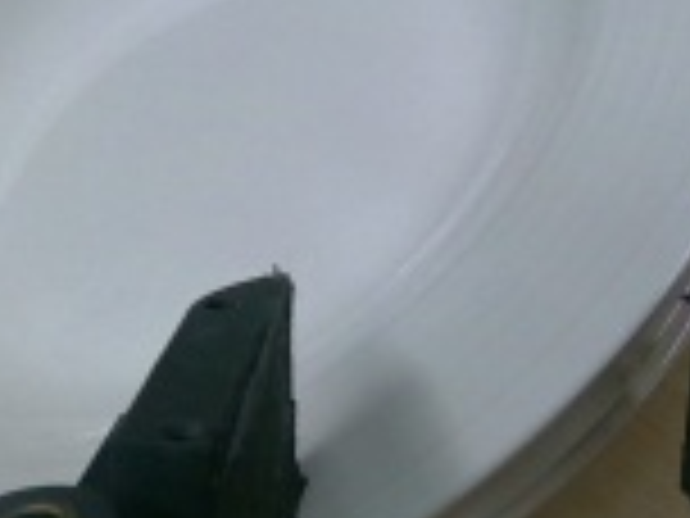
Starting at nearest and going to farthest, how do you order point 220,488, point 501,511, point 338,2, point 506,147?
point 220,488
point 501,511
point 506,147
point 338,2

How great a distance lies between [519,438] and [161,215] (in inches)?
4.47

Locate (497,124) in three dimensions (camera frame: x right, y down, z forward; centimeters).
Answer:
(2.7, -2.3, 17.0)

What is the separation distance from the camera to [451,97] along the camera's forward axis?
0.181m

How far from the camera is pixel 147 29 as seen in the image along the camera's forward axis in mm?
223

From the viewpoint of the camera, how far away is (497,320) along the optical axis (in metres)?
0.103

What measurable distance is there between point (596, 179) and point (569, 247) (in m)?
0.012

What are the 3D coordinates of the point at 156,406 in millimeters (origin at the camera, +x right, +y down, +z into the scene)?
(-14, 12, 78)

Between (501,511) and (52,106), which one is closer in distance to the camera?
(501,511)

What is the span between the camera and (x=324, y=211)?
7.03 inches

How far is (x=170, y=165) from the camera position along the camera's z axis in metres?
0.199

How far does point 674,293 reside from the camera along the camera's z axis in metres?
0.096

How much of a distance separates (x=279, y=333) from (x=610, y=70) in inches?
2.66

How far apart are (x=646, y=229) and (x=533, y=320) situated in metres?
0.015

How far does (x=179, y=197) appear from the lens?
0.194 metres

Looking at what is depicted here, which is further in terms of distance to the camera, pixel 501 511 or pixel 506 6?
pixel 506 6

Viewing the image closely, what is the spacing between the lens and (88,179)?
8.11 inches

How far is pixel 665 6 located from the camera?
0.138 m

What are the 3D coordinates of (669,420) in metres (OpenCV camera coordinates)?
(0.052, 0.026, 0.153)

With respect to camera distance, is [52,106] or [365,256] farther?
[52,106]

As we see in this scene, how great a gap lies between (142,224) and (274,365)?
0.371ft

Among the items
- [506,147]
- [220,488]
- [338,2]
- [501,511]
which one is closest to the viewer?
[220,488]
